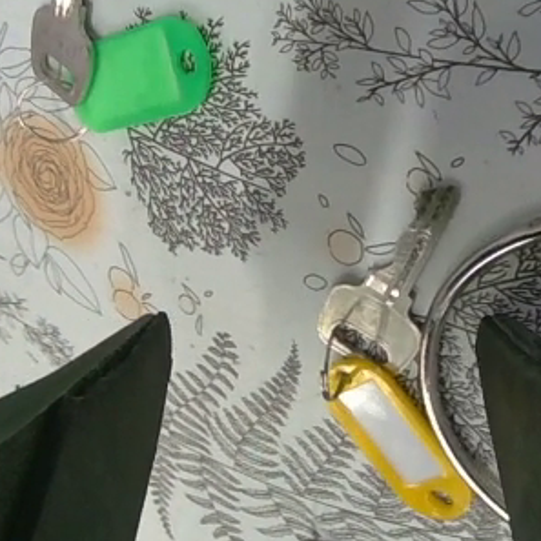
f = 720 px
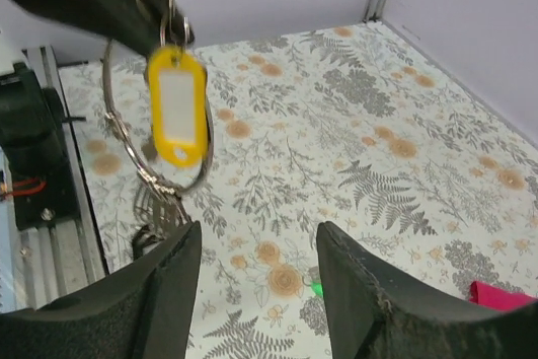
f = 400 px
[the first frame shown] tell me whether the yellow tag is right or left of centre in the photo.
right
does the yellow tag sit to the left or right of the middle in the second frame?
left
